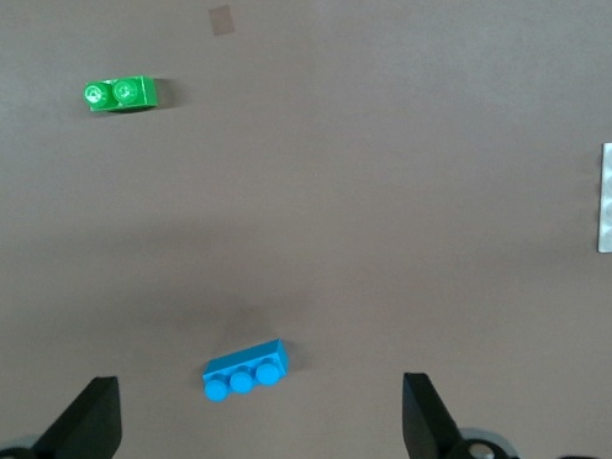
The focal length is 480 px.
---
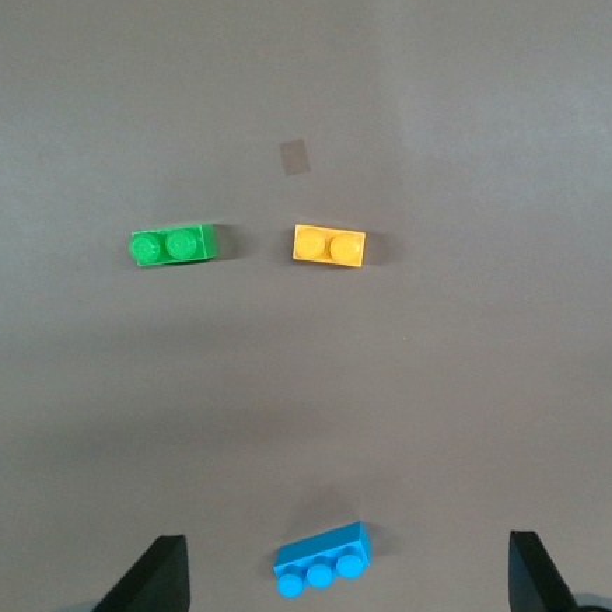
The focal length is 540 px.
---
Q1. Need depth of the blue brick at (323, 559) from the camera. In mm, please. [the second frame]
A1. Judging by eye, the blue brick at (323, 559) is 548 millimeters from the camera.

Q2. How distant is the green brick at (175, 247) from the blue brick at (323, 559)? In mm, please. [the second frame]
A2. Going straight from the blue brick at (323, 559) to the green brick at (175, 247) covers 335 millimeters.

